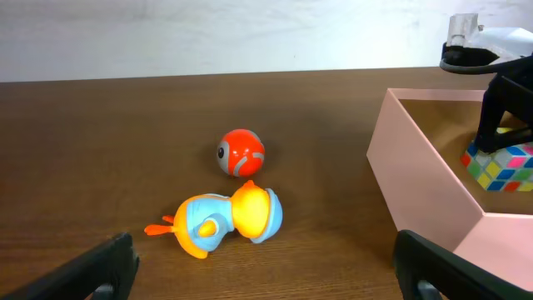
Looking down the gripper's axis, the fingertips are behind the red ball by 20.9 cm.
The fingertips would come level with the orange-and-blue duck toy after a forward move of 11.8 cm.
Measured along the approach axis, the fingertips are short of the colourful cube by 19.1 cm.
The sideways correction needed to align the end effector with the orange-and-blue duck toy is 4.9 cm to the left.
I need to move sideways to line up with the colourful cube, and the move is 26.3 cm to the right.
